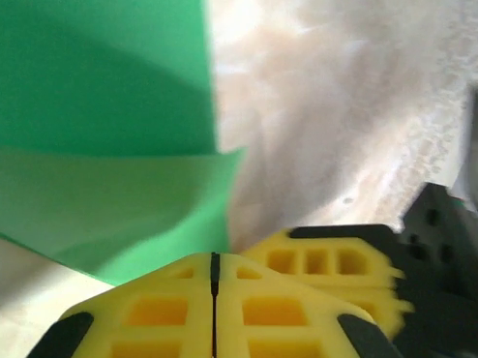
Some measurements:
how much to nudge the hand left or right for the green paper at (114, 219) 26 millimetres left to line up with the green paper at (114, 219).
